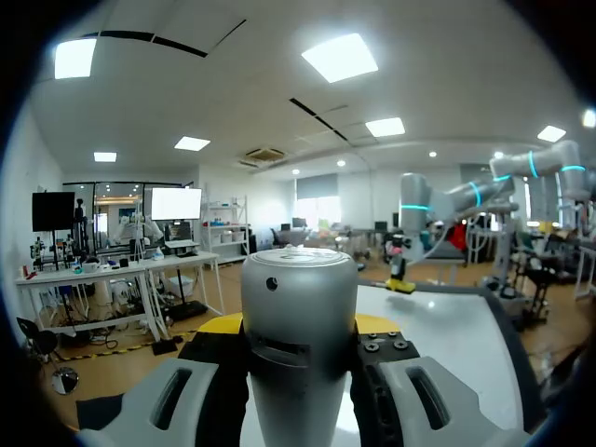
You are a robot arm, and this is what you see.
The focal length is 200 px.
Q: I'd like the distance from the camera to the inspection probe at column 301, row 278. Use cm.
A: Approx. 6.7 cm
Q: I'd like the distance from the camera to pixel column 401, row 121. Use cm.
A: Approx. 258.6 cm
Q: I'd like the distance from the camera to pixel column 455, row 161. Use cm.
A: Approx. 368.0 cm
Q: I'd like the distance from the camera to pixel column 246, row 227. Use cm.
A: Approx. 510.6 cm
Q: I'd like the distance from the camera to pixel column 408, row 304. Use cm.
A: Approx. 57.9 cm
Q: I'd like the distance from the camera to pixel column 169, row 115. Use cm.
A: Approx. 201.0 cm
